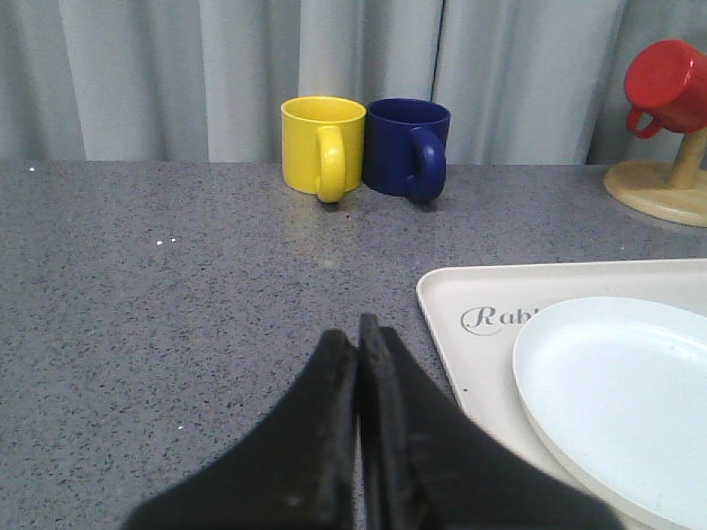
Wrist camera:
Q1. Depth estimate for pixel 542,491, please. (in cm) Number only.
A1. 6.3

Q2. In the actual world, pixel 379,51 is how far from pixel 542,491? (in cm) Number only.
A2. 60.5

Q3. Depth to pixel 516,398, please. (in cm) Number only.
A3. 34.6

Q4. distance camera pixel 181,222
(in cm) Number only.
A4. 51.3

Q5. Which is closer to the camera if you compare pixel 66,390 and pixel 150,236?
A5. pixel 66,390

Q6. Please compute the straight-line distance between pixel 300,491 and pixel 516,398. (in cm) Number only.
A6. 30.8

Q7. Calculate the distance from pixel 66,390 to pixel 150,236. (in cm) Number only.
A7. 18.3

